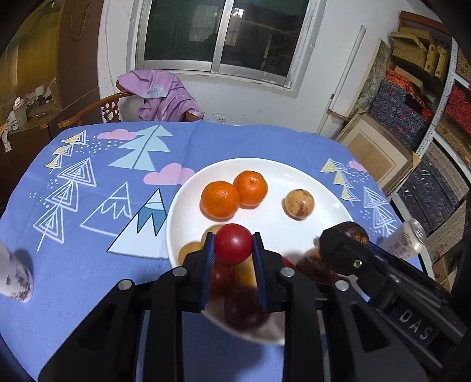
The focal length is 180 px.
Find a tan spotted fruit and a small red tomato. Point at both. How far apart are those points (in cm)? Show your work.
Tan spotted fruit: at (299, 204), depth ≈ 23.4 cm
Small red tomato: at (233, 243), depth ≈ 10.8 cm
Difference in the image plane ≈ 9.1 cm
Depth difference = 23.4 − 10.8 = 12.6 cm
Total distance = √(difference in the image plane² + depth difference²) = √(9.1² + 12.6²) = 15.5 cm
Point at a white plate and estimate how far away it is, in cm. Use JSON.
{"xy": [323, 188], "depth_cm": 27.1}
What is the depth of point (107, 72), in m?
0.768
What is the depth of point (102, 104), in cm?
66.4
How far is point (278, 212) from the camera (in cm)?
25.6
